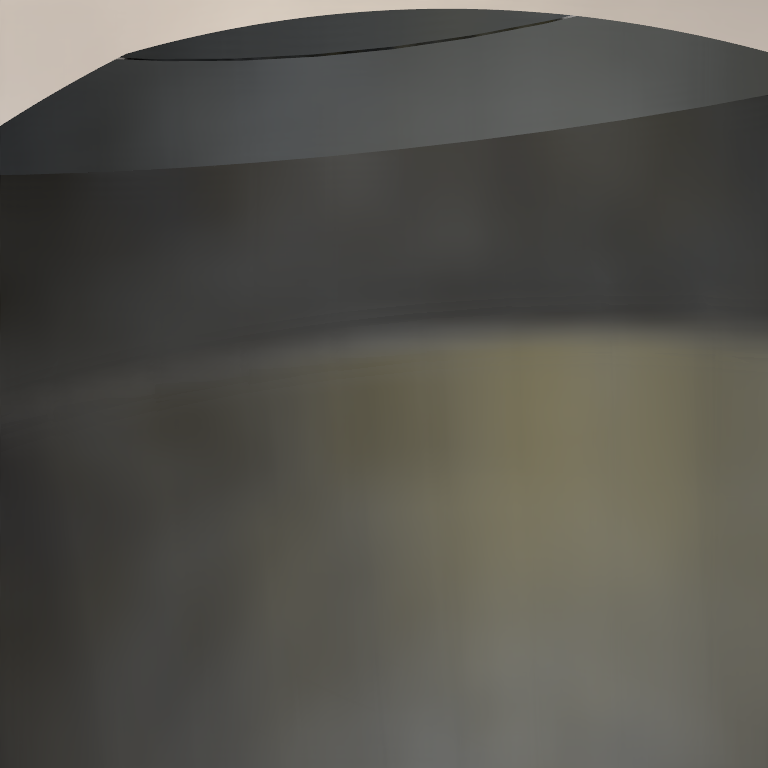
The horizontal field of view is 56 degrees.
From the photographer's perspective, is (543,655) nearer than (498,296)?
No

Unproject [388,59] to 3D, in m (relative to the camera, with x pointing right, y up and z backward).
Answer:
(0.001, 0.068, -0.153)

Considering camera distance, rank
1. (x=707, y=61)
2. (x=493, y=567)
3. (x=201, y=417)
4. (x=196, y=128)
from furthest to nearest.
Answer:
(x=493, y=567) > (x=201, y=417) > (x=196, y=128) > (x=707, y=61)

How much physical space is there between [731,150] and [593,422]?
0.095 meters

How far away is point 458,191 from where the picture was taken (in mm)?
167

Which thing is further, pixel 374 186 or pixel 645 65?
pixel 374 186

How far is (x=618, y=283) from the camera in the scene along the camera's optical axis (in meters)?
0.183

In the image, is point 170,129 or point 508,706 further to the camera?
point 508,706

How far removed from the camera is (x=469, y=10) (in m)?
0.155

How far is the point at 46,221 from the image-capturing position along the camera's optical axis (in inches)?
5.37

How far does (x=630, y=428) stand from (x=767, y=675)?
0.075 metres

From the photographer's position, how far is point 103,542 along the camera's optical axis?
196 millimetres

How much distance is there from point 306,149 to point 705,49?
7.8 cm

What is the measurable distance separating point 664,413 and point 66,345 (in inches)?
6.08

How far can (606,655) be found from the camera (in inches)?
8.99

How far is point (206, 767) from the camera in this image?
0.744ft

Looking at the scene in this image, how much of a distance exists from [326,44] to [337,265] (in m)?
0.052

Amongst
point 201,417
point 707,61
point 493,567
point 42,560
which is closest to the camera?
point 707,61

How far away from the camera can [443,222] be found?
176 mm

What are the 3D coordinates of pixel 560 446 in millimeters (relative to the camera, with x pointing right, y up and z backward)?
(52, -19, -216)

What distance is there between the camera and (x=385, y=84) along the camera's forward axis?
154 millimetres

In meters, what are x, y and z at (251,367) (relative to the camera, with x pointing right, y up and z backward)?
(-0.039, 0.005, -0.211)

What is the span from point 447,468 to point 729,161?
123 mm
